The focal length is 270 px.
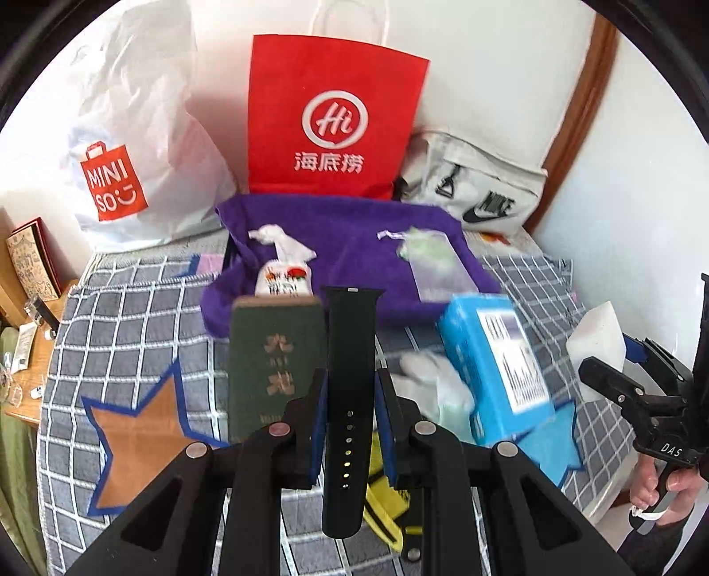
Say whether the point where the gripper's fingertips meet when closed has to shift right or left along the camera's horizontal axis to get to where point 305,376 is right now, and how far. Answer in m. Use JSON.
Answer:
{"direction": "left", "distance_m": 0.031}

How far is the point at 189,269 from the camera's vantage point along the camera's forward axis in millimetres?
297

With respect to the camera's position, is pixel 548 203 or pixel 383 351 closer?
pixel 383 351

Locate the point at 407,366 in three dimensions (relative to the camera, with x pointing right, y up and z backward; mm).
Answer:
(52, -54, -243)

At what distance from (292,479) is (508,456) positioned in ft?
0.206

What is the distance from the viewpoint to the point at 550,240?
60.6 centimetres

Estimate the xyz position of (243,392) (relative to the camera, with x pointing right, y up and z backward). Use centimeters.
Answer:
(-7.3, -5.8, -17.1)

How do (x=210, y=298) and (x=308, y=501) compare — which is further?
(x=210, y=298)

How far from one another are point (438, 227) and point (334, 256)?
0.187 m

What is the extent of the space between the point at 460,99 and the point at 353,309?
1.753 feet

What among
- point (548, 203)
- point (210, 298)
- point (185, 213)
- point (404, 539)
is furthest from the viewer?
point (548, 203)

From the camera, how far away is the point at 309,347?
202mm

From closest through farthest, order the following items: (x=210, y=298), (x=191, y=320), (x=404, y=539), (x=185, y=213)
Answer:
(x=404, y=539)
(x=210, y=298)
(x=191, y=320)
(x=185, y=213)

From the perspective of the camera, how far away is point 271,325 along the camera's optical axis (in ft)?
0.678

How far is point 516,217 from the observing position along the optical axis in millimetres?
467

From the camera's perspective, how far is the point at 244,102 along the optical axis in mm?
318

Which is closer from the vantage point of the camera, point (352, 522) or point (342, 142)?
point (352, 522)

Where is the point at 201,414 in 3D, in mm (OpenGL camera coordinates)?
(-132, -95, -204)

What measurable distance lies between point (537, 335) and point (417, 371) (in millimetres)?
245

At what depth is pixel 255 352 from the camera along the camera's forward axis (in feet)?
0.626

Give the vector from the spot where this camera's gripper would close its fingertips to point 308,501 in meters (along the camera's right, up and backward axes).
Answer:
(-0.034, -0.123, -0.049)

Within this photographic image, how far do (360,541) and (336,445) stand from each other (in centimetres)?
14.4

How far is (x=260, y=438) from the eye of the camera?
72mm

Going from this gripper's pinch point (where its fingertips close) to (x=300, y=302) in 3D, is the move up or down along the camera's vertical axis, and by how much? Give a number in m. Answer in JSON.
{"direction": "up", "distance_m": 0.039}

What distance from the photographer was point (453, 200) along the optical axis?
16.59 inches

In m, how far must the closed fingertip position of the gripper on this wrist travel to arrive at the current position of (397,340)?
0.173

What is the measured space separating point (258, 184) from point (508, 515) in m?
0.423
